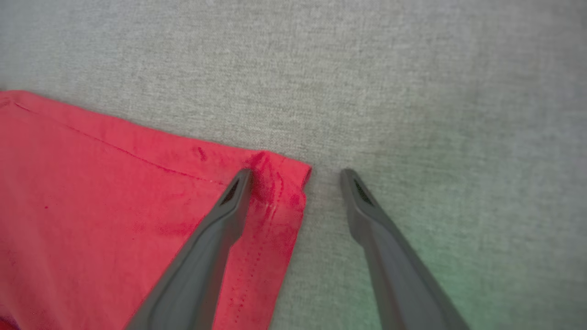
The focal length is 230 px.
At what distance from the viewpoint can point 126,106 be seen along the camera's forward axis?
0.119 metres

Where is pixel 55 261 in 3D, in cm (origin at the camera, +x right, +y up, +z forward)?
(-13.9, -5.8, 12.3)

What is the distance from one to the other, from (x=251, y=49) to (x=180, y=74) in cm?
3.9

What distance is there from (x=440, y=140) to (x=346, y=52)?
5.3 centimetres

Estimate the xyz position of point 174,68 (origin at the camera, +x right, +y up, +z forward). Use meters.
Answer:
(-0.060, 0.048, 0.114)

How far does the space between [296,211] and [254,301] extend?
0.044 metres

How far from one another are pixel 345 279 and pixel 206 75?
112mm

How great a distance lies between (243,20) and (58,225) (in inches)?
6.11

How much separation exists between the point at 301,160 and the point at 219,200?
3.6 cm

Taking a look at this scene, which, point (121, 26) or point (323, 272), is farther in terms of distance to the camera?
point (121, 26)

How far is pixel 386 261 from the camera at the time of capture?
0.221 feet

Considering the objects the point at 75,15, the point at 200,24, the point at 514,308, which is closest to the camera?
the point at 514,308

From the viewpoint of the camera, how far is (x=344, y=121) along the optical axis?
3.64 inches

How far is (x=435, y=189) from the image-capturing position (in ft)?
0.274

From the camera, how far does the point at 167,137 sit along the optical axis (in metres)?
0.110

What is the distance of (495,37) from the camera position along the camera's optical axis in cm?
8.3

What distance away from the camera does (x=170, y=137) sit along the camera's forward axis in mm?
109

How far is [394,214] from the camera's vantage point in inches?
3.38

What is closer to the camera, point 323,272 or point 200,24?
point 323,272

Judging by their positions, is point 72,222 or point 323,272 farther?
point 72,222

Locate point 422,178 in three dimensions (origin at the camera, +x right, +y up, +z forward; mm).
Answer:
(49, -6, 85)

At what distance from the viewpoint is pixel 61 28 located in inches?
5.62

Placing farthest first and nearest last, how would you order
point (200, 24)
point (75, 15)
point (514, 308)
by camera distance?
point (75, 15) → point (200, 24) → point (514, 308)
